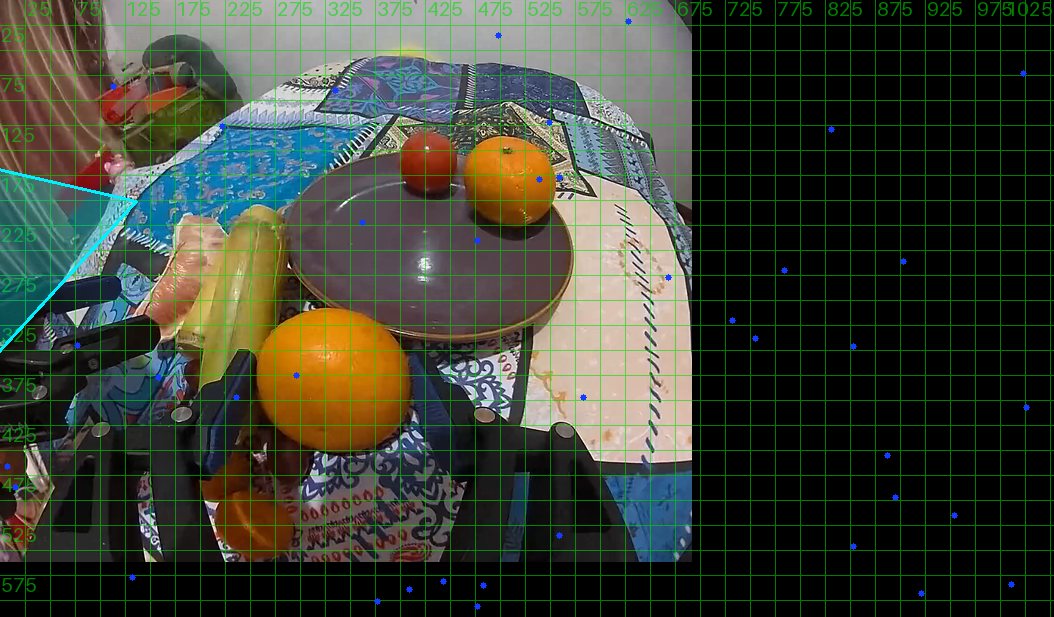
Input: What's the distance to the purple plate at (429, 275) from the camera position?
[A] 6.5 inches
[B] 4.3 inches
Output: A
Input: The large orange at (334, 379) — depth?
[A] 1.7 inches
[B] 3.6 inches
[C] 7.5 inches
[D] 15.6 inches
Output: B
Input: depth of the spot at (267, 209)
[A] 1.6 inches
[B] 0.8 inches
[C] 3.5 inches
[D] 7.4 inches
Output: D
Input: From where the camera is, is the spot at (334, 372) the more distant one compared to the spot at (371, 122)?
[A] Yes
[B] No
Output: B
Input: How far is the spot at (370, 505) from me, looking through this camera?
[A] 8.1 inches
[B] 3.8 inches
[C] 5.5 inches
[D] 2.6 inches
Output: B
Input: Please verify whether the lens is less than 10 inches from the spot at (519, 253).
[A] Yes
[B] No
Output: A
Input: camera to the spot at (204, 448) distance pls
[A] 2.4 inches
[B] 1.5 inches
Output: A
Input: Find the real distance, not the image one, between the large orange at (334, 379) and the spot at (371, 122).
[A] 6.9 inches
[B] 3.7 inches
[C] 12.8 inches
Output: C
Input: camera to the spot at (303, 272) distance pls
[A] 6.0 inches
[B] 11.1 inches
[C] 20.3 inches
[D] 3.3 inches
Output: A
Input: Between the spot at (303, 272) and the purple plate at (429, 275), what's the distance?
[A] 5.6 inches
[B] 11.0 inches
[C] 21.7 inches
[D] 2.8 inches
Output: D
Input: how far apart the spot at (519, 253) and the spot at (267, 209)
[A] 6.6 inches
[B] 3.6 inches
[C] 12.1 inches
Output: A
